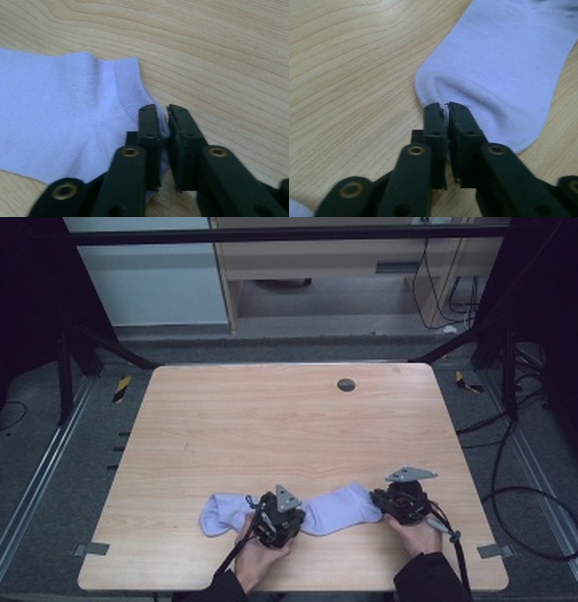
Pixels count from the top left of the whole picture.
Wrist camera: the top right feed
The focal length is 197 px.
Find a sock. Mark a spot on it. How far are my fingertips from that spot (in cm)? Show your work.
Where the fingertips would meet: pixel (440, 121), depth ≈ 11.4 cm
Sock: pixel (511, 63), depth ≈ 12.3 cm
Ahead = object depth − fingertip depth = 12.3 − 11.4 = 0.9 cm
Right of the fingertips ≈ 4.6 cm
Down from the fingertips ≈ -3.6 cm
Straight-line distance = √(ahead² + right² + down²) = √(0.9² + 4.6² + (-3.6)²) = 5.9 cm
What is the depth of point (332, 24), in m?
0.14
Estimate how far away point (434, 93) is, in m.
0.10
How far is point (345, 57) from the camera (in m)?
0.13
